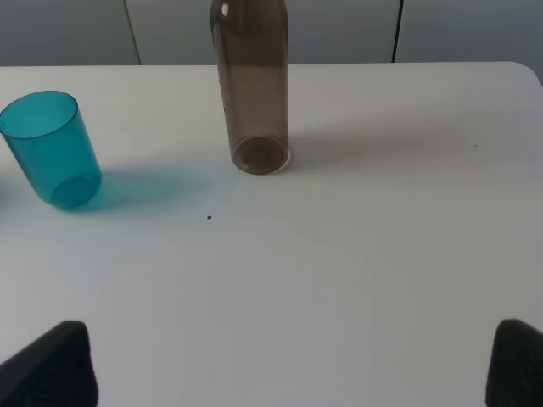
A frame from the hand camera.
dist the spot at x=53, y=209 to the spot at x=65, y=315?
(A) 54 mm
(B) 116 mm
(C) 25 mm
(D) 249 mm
B
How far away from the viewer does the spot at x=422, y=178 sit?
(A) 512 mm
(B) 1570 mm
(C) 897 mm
A
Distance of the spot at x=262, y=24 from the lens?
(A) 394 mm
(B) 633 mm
A
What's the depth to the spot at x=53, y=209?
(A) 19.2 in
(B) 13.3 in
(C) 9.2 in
A
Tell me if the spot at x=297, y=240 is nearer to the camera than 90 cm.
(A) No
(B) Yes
B
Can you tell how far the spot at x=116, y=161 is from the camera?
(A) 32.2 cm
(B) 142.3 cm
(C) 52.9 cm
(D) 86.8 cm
C
